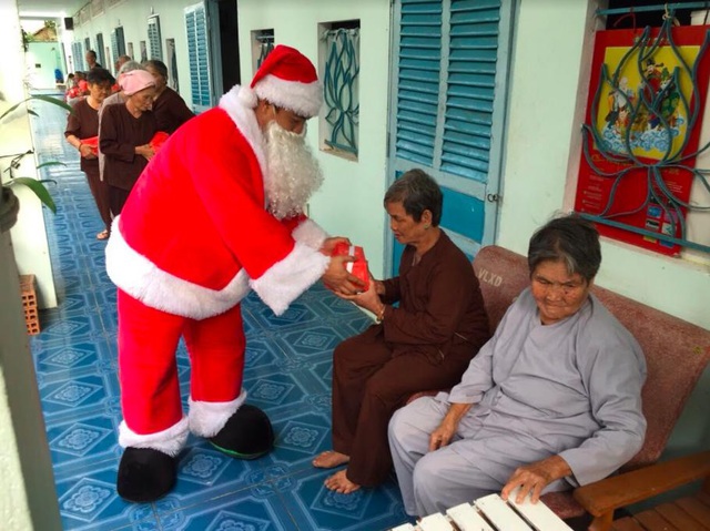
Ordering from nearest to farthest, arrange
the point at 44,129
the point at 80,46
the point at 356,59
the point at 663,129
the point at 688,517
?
the point at 688,517, the point at 663,129, the point at 356,59, the point at 44,129, the point at 80,46

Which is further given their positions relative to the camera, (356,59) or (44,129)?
(44,129)

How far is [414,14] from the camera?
3.19 meters

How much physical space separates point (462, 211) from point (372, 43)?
4.35 ft

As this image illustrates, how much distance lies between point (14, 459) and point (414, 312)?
1.82 m

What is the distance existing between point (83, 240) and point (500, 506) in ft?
17.2

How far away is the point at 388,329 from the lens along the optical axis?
2.32 metres

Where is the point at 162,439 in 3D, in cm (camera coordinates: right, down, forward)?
(-79, 72, 244)

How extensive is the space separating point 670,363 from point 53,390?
9.58ft

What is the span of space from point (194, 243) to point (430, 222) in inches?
34.7

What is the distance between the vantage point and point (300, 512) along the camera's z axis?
2312 millimetres

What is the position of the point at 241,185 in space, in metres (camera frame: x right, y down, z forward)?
(-0.39, -0.27, 2.03)

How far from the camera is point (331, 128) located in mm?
4598

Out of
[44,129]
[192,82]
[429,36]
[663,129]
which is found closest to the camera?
[663,129]

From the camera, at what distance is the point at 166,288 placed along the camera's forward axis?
6.99 ft

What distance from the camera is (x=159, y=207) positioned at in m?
2.14

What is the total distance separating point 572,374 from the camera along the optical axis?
5.75ft

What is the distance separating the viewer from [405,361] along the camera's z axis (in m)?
2.30

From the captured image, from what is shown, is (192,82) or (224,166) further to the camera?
(192,82)

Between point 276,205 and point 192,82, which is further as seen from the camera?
point 192,82

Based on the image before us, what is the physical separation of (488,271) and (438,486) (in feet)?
3.32

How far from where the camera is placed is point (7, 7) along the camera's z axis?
10.3 feet

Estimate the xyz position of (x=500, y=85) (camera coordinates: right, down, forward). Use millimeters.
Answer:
(644, -793, 2619)
